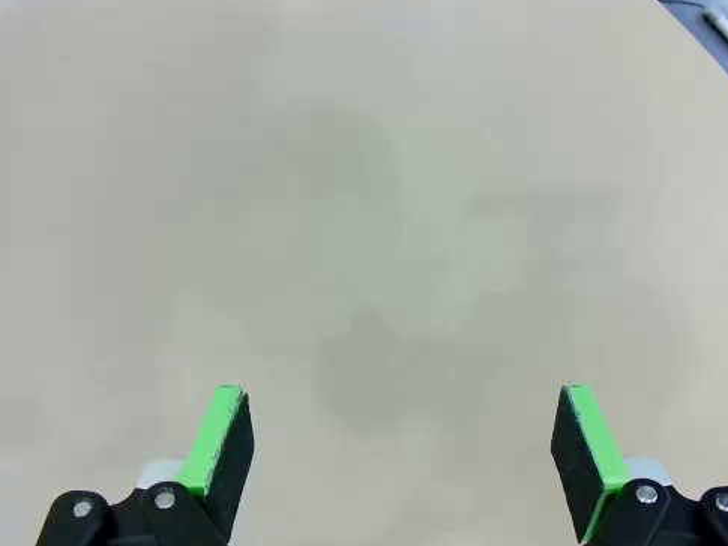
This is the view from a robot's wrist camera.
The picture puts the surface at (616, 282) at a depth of 28.3 centimeters.
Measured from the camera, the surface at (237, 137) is 26.2 centimeters away.
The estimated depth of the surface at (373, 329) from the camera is 26.2 centimeters.
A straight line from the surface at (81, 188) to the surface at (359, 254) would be 14.6 centimeters long.
